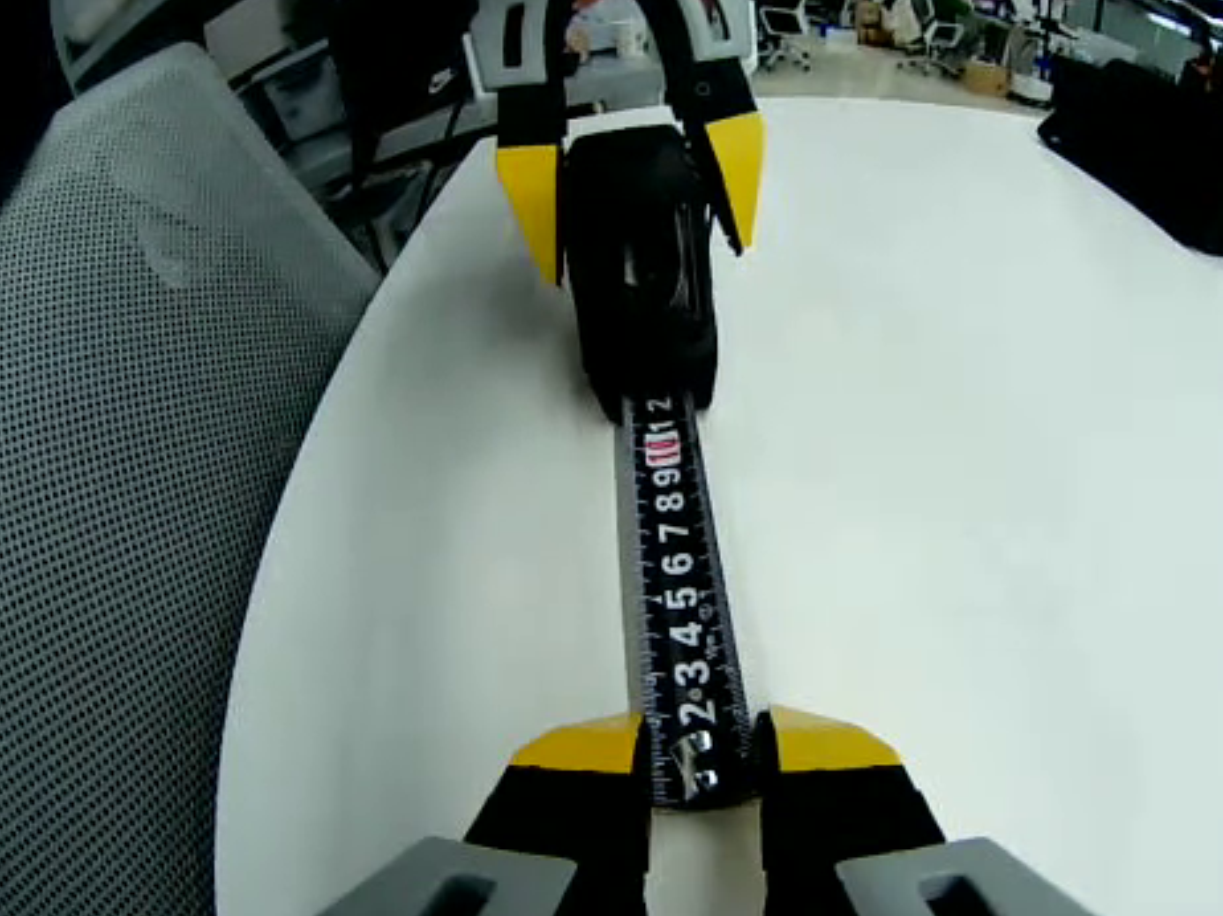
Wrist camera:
camera depth of the tape measure (cm) = 12.0
the tape measure physical width (cm) = 2.3
